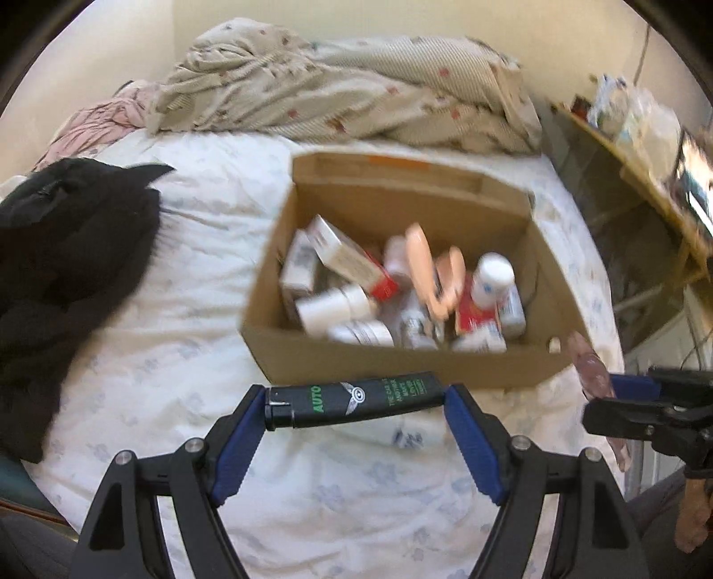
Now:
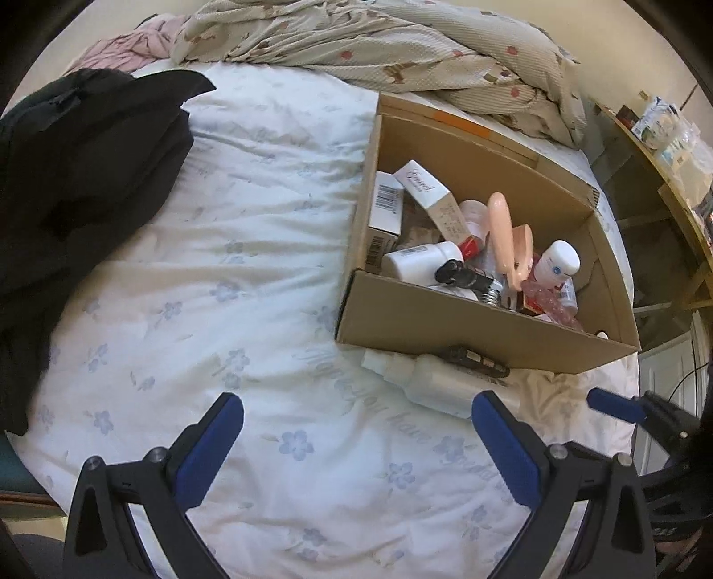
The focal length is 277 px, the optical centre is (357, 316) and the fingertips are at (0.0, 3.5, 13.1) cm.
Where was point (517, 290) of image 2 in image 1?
[441, 316]
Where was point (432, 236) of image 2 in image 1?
[347, 280]
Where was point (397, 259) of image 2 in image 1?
[302, 309]
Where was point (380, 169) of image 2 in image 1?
[300, 229]
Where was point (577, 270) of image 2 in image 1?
[511, 282]
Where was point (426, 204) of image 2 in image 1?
[325, 259]
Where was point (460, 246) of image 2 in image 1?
[366, 288]
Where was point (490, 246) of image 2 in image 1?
[412, 278]
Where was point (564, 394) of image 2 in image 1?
[521, 410]
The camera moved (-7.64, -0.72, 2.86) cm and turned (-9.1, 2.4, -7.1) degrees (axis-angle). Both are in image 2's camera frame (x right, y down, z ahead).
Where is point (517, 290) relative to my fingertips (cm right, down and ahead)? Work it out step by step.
Same point in image 1: (441, 316)
Lens distortion: too large to triangulate
Depth: about 22.1 cm
Right of the camera: about 14.5 cm
Down from the camera: about -2.4 cm
Offset = (right, down, depth) - fingertips = (14.5, -2.4, 22.1) - (0.0, 3.5, 13.1) = (14.5, -5.9, 9.0) cm
If I closed now, would that point be between the fingertips? no
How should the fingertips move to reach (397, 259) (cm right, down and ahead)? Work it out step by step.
Same point in image 1: (302, 309)
Lens distortion: small
Corrected for the turn = (302, 309) rotated by (9.1, -2.4, 7.1) degrees = (293, 257)
Parallax in x = 293 - 397 = -104 px
Pixels from centre = 293 - 357 = -64 px
Depth = (focal length * move right - pixels from centre * move ahead) / parallax = (277 * (-7.64) - (-64) * 2.86) / (-104) = (-2116.28 - (-183.04)) / (-104) = -1933.24 / (-104) = 18.6 cm
Right of the camera: about 2.7 cm
Down from the camera: about -4.0 cm
Offset = (right, down, depth) - fingertips = (2.7, -4.0, 18.6) - (0.0, 3.5, 13.1) = (2.7, -7.5, 5.5) cm
If I closed now, would that point be between the fingertips? no
